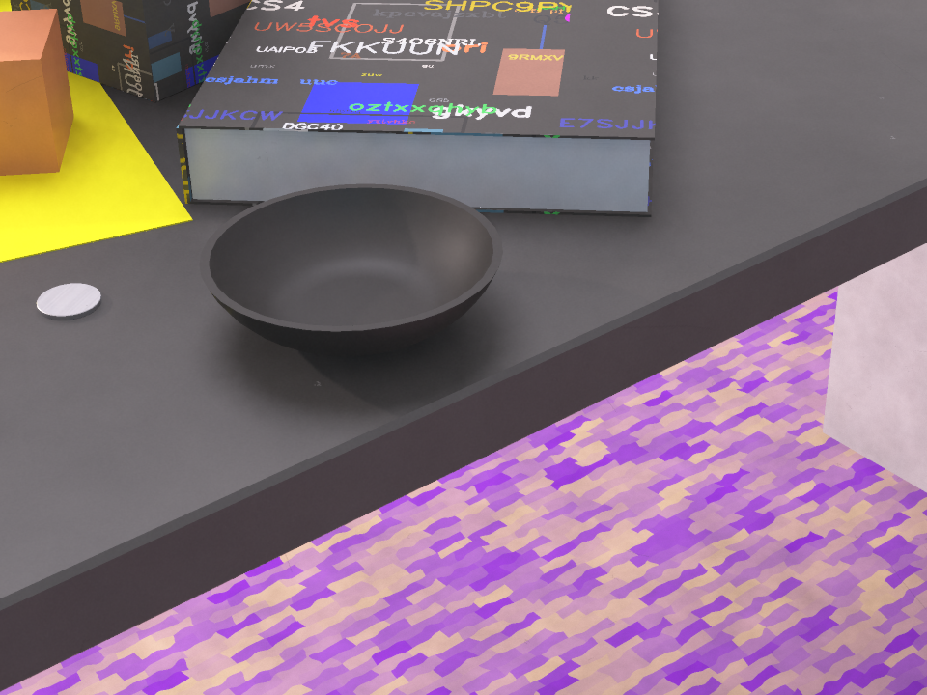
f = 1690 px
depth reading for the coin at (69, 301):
0.56 m
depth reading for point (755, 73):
0.71 m
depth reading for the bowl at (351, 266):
0.57 m
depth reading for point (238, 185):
0.62 m
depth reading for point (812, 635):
1.44 m
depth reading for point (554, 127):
0.60 m
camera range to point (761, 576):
1.51 m
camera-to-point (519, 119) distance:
0.61 m
